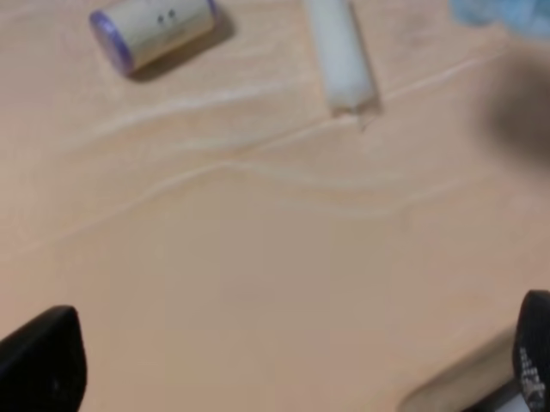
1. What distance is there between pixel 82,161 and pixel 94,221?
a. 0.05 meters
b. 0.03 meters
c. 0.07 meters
c
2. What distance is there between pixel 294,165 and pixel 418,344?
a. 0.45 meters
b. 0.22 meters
b
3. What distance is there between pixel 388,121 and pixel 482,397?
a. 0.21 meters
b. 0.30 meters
b
